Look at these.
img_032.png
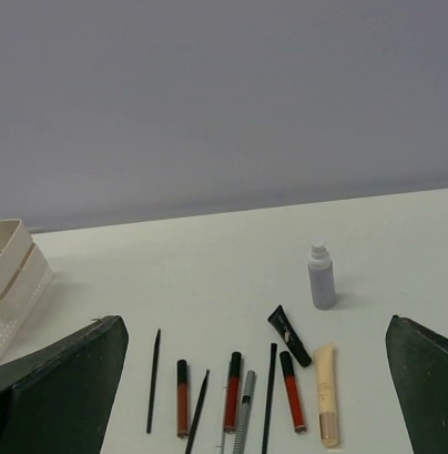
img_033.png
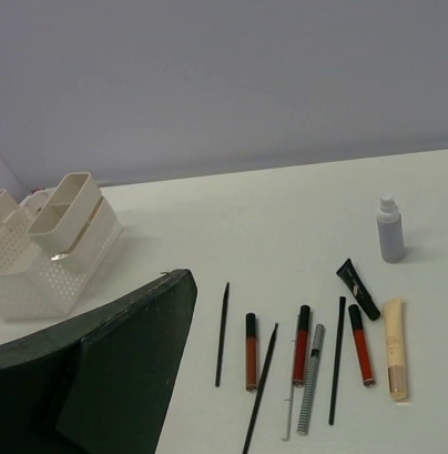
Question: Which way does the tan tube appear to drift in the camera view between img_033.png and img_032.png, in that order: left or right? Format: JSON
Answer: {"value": "left"}

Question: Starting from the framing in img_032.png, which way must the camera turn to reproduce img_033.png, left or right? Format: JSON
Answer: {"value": "left"}

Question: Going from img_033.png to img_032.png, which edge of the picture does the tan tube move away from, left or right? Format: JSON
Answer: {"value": "right"}

